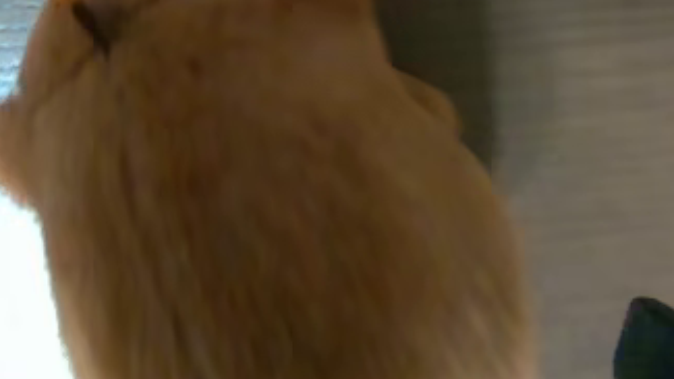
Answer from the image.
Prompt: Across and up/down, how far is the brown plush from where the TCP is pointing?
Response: left by 5 mm, then up by 23 mm

